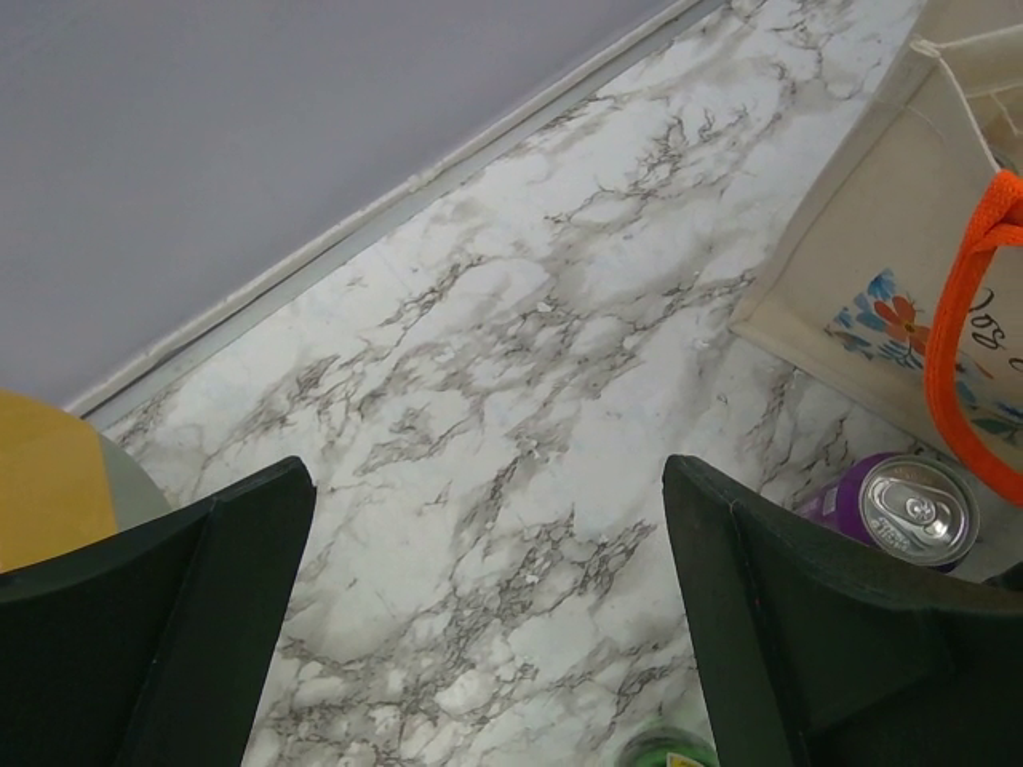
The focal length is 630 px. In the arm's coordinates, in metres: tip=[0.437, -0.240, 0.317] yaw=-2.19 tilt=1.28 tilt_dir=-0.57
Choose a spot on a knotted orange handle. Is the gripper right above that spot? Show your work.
Knotted orange handle: at (996, 224)
Where the gripper would land: (565, 589)
Offset right in the picture ≈ 0.173 m
Offset up in the picture ≈ 0.099 m
Picture right, in the arm's axes = (cos(yaw), sin(yaw)) = (cos(-2.19), sin(-2.19)) = (-0.580, -0.814)
Picture up, in the arm's axes = (-sin(yaw), cos(yaw)) = (0.814, -0.580)
Move = offset right × picture right + offset up × picture up = 0.173 × (-0.580, -0.814) + 0.099 × (0.814, -0.580) = (-0.020, -0.198) m
New position = tip + move = (0.437, -0.240) + (-0.020, -0.198) = (0.417, -0.438) m
Length of the move = √((-0.020)² + (-0.198)²) = 0.199 m
Lined up (within 0.02 m)? 0.199 ≥ 0.02, so no
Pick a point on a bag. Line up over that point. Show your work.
Bag: at (843, 304)
Where the gripper would land: (565, 589)
Offset right in the picture ≈ 0.177 m
Offset up in the picture ≈ 0.150 m
Picture right, in the arm's axes = (cos(yaw), sin(yaw)) = (cos(-2.19), sin(-2.19)) = (-0.580, -0.814)
Picture up, in the arm's axes = (-sin(yaw), cos(yaw)) = (0.814, -0.580)
Move = offset right × picture right + offset up × picture up = 0.177 × (-0.580, -0.814) + 0.150 × (0.814, -0.580) = (0.019, -0.231) m
New position = tip + move = (0.437, -0.240) + (0.019, -0.231) = (0.456, -0.471) m
Length of the move = √(0.019² + (-0.231)²) = 0.232 m
Lined up to begin with (within 0.02 m)? 0.232 ≥ 0.02, so no
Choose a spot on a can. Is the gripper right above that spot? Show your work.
Can: at (907, 507)
Where the gripper would land: (565, 589)
Offset right in the picture ≈ 0.175 m
Offset up in the picture ≈ 0.024 m
Picture right, in the arm's axes = (cos(yaw), sin(yaw)) = (cos(-2.19), sin(-2.19)) = (-0.580, -0.814)
Picture up, in the arm's axes = (-sin(yaw), cos(yaw)) = (0.814, -0.580)
Move = offset right × picture right + offset up × picture up = 0.175 × (-0.580, -0.814) + 0.024 × (0.814, -0.580) = (-0.082, -0.156) m
New position = tip + move = (0.437, -0.240) + (-0.082, -0.156) = (0.355, -0.396) m
Length of the move = √((-0.082)² + (-0.156)²) = 0.176 m
Lined up (within 0.02 m)? 0.176 ≥ 0.02, so no
